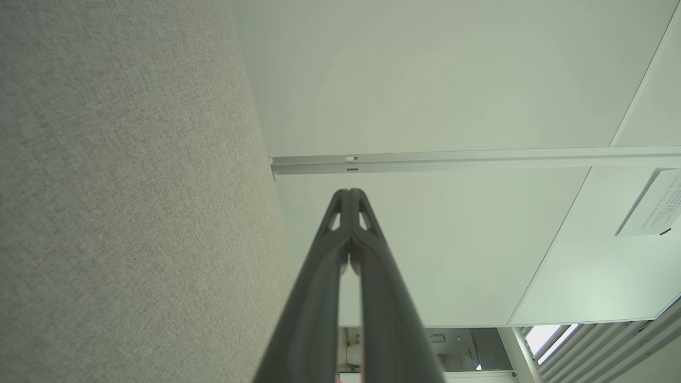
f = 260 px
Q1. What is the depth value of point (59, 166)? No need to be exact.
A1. Its depth is about 0.12 meters.

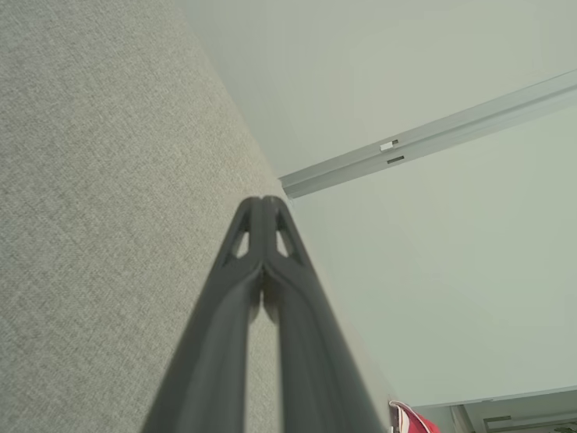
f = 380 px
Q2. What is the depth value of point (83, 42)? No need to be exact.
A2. Its depth is about 0.20 meters.

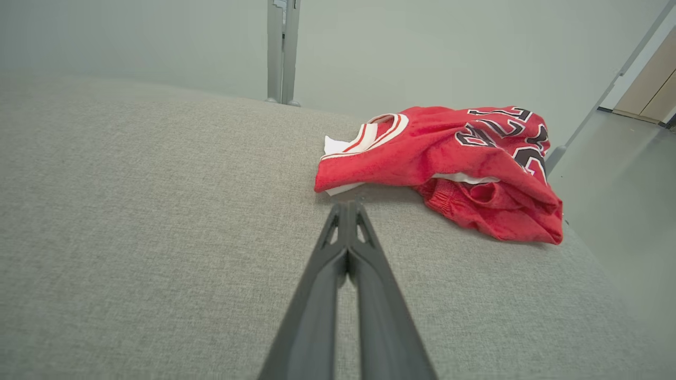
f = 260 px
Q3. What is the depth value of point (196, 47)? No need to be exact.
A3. Its depth is about 0.58 meters.

